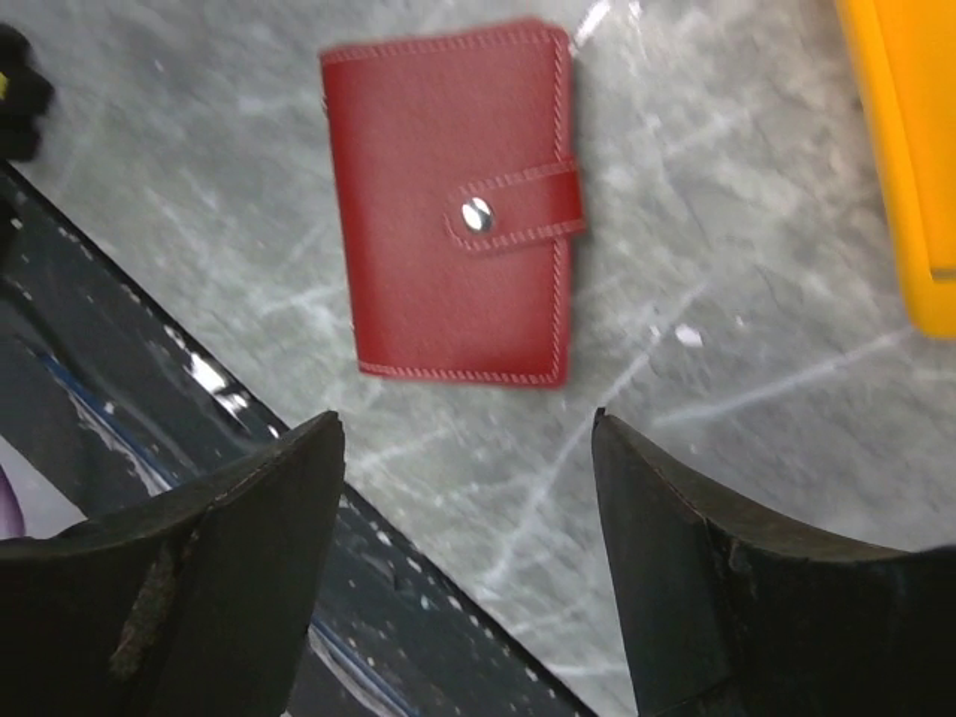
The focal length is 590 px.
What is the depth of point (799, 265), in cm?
17.0
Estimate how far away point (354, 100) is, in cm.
17.8
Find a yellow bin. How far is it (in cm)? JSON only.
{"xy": [911, 150], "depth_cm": 12.6}
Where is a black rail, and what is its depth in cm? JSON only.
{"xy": [105, 344], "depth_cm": 25.8}
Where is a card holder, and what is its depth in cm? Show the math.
Position in the image: (435, 196)
Edge pixels: (443, 36), (480, 381)
Apparent size = √((480 − 443)² + (381 − 36)²) = 347 px
Real size ≈ 10.2 cm
Distance from the camera = focal length × real size / apparent size = 590 × 10.2 / 347 = 17.3 cm
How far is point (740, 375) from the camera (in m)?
0.183
